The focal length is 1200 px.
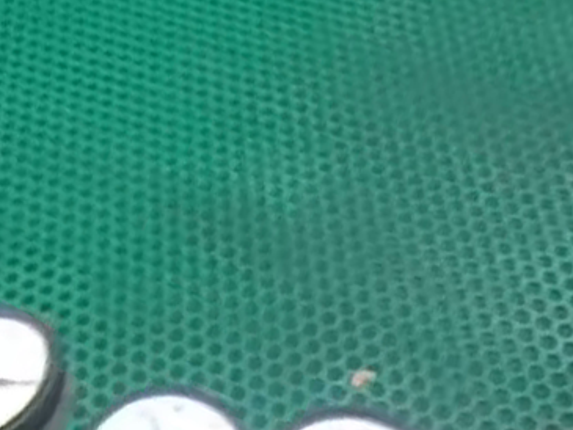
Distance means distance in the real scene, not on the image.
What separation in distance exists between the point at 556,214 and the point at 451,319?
0.119 metres

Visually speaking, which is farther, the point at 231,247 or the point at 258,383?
the point at 231,247

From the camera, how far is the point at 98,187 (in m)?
0.781

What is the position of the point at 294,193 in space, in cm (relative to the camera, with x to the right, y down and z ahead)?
(0.5, -1.3, 77.9)

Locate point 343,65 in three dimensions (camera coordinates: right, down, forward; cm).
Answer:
(4.1, -11.0, 88.9)

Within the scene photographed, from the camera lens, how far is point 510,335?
0.683 m

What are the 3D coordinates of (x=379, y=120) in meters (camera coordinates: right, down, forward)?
(0.064, -0.065, 0.838)

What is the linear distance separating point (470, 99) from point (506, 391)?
0.271 metres

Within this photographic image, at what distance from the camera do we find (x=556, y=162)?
0.798 m

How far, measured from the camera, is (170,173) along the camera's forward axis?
789mm

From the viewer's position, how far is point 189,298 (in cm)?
71.1

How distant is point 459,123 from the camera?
83.5 cm

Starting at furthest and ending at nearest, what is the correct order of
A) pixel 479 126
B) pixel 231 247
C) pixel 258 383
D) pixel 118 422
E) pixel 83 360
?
pixel 479 126 > pixel 231 247 > pixel 258 383 > pixel 83 360 > pixel 118 422

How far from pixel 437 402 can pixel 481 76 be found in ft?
1.033

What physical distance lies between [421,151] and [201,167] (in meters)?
0.148

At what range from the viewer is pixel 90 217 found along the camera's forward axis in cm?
75.8

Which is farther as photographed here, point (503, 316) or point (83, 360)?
point (503, 316)

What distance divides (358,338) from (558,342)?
112 millimetres

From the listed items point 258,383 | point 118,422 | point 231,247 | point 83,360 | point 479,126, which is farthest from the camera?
point 479,126

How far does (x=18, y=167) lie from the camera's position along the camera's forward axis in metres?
0.805

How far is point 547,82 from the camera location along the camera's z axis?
87.1 centimetres

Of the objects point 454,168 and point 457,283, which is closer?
point 457,283

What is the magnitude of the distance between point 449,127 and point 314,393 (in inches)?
10.03
